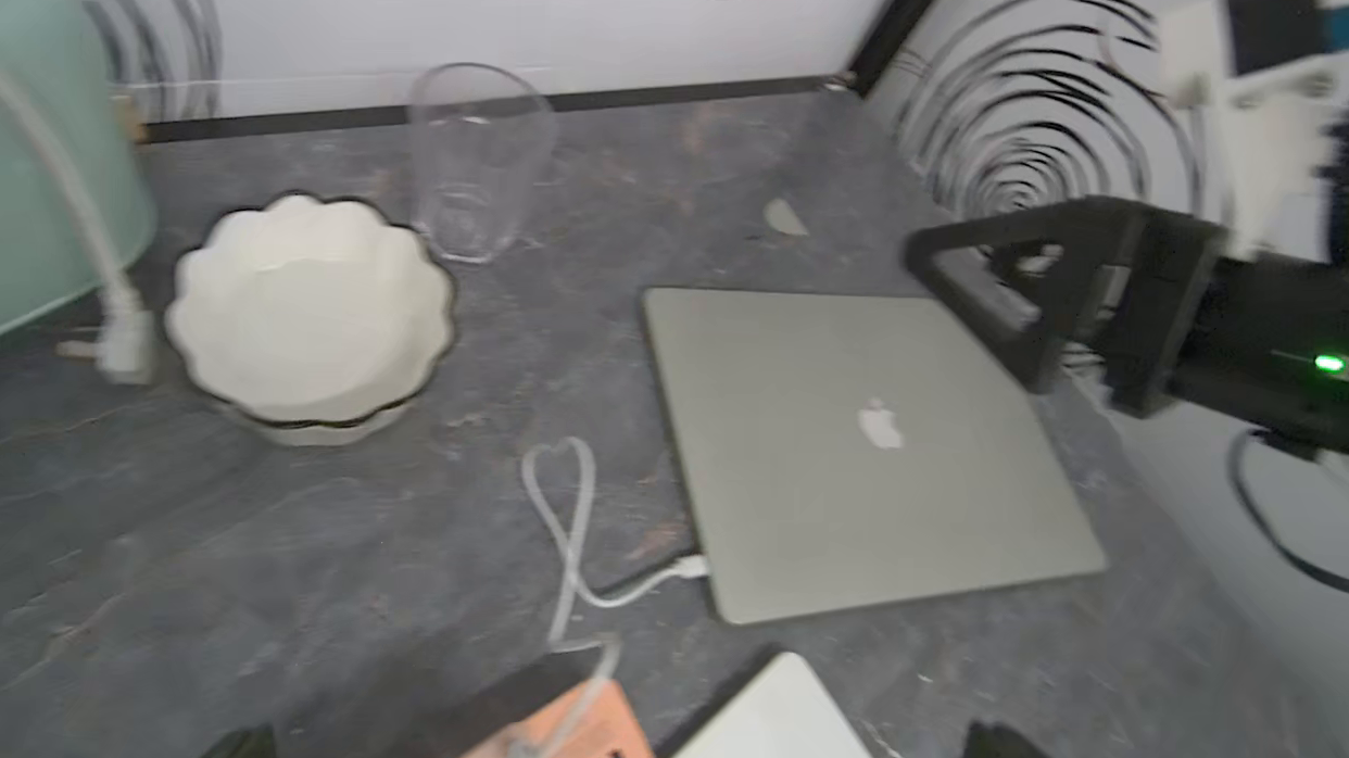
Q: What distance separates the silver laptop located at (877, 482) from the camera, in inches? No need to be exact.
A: 19 inches.
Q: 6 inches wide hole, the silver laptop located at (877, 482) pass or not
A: No.
